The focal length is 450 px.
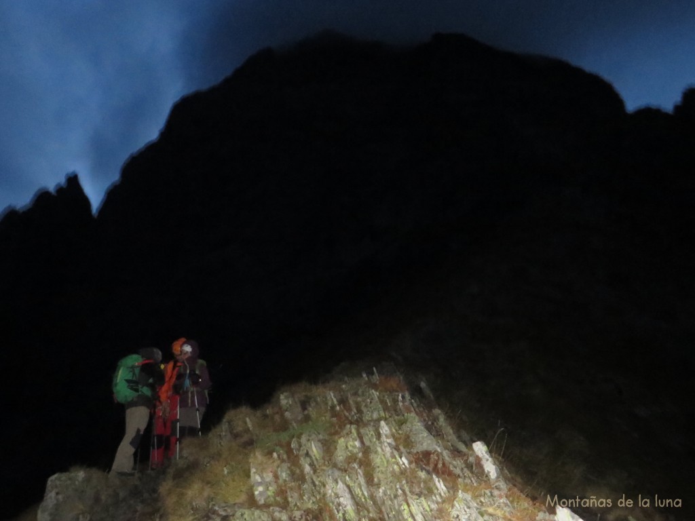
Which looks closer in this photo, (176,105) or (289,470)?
(289,470)

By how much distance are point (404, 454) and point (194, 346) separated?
546 centimetres

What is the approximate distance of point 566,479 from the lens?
10.9 meters

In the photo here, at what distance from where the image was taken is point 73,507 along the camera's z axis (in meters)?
8.91

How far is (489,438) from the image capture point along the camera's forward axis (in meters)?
11.8

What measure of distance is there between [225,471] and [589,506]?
315 inches

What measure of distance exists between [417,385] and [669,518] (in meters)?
6.35

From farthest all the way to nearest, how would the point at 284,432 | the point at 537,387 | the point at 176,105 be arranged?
the point at 176,105, the point at 537,387, the point at 284,432

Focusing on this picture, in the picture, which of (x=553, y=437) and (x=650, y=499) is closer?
(x=650, y=499)

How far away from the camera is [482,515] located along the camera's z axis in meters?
7.43

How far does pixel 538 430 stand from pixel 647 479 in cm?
275

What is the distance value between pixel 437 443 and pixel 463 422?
121 inches

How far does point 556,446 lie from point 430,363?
16.3 feet

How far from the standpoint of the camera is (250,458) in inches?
361

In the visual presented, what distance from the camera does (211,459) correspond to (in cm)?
950

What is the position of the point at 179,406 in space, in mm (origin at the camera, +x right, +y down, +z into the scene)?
(-3969, 3456, 10578)

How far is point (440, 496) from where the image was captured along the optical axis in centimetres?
782

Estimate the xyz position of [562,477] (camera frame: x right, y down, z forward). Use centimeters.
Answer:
(524, 529, 1091)

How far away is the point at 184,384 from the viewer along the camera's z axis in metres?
10.4

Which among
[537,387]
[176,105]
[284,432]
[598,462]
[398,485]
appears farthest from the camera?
[176,105]

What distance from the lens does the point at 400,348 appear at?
17297 mm

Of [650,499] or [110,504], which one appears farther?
[650,499]

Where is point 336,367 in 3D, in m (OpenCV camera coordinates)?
(-0.38, 3.64, 15.23)
